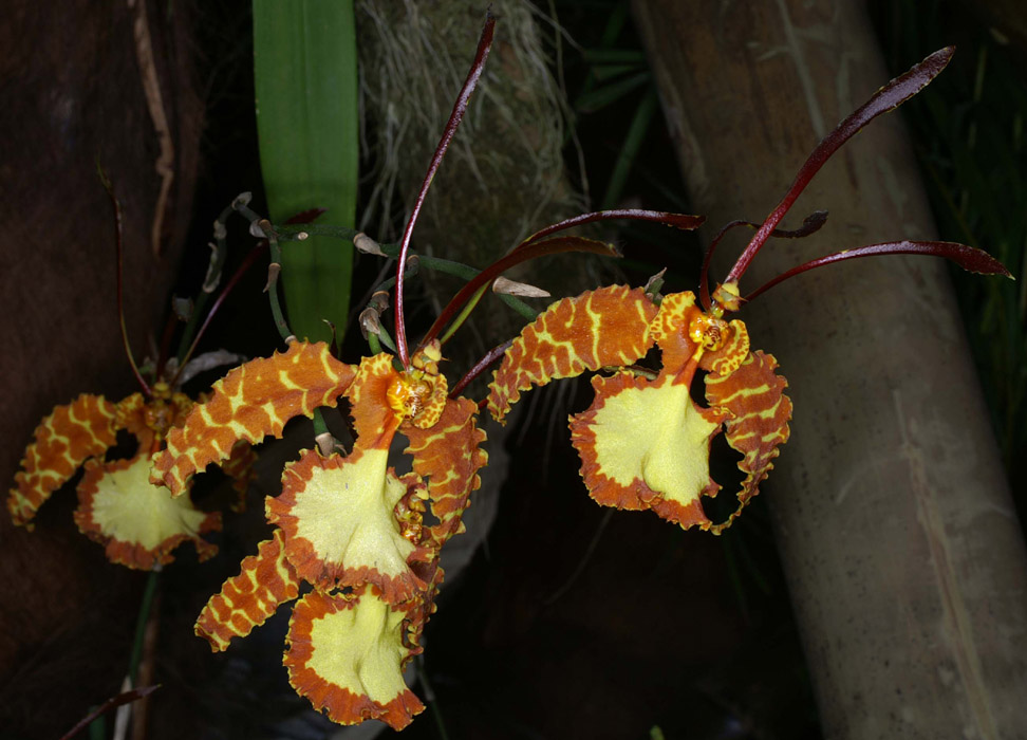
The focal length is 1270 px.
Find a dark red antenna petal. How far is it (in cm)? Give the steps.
Position in the image: (433, 169)
Edge pixels: (405, 366), (487, 11)
Span in the image = sqrt((487 - 405)^2 + (366 - 11)^2) = 364 px
Actual span: about 8.2 cm
Distance from the camera = focal length * actual span / span in the image = 1270 * 8.2 / 364 = 28.6 cm
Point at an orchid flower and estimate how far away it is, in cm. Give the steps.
Position in the image: (691, 339)
Edge pixels: (581, 462), (949, 56)
Span in the image = sqrt((949 - 581)^2 + (462 - 56)^2) = 548 px
Actual span: about 13.4 cm
Distance from the camera = focal length * actual span / span in the image = 1270 * 13.4 / 548 = 31.1 cm
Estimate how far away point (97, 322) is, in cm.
41.2
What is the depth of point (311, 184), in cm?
37.9
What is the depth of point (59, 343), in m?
0.40
